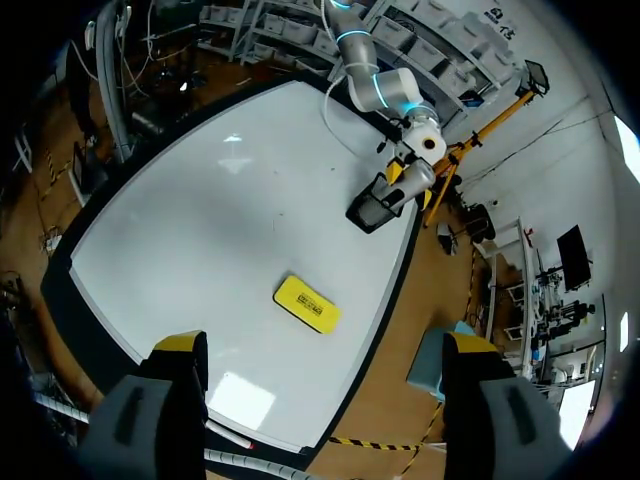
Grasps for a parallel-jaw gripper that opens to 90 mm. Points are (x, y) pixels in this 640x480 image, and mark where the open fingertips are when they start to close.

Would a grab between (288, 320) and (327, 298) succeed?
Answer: Yes

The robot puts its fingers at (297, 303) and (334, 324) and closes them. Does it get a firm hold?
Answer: No

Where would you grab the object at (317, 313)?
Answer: [[293, 325], [317, 289]]

